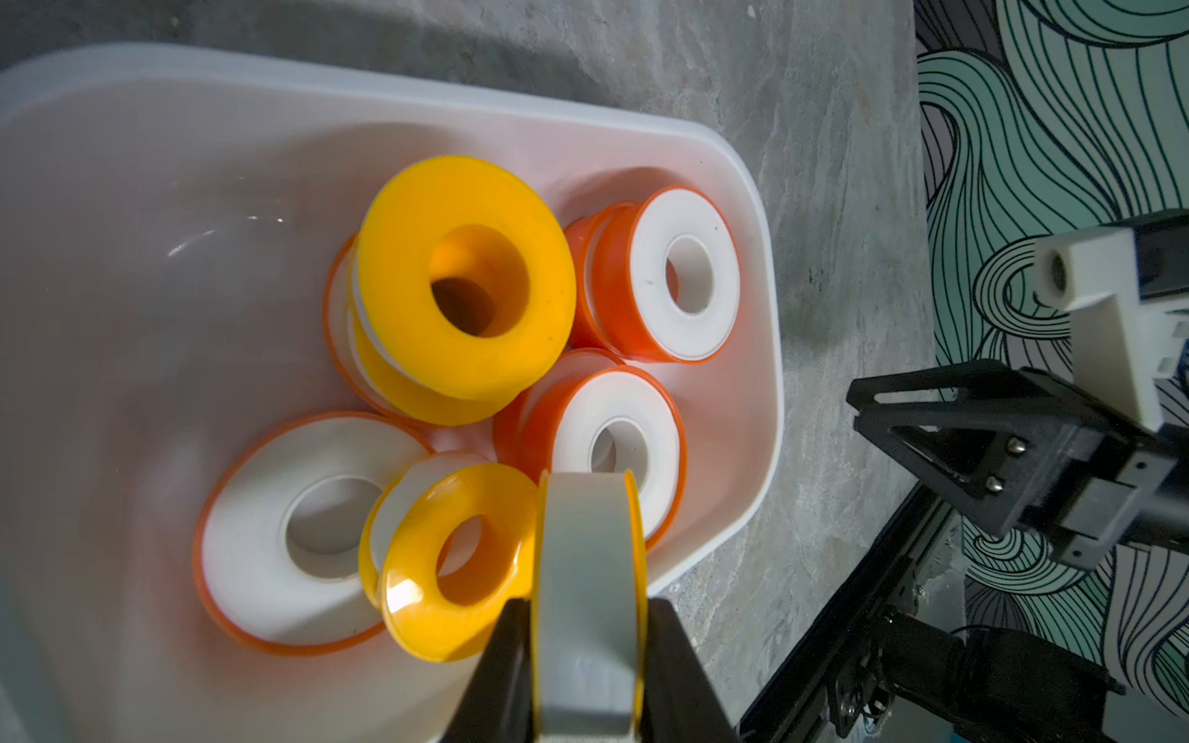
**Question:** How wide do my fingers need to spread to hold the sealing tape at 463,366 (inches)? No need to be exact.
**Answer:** 2 in

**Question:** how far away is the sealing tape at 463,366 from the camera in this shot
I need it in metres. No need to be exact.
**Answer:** 0.11 m

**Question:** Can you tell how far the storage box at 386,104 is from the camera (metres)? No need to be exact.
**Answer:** 0.11 m

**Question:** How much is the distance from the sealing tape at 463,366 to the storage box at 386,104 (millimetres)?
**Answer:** 67 mm

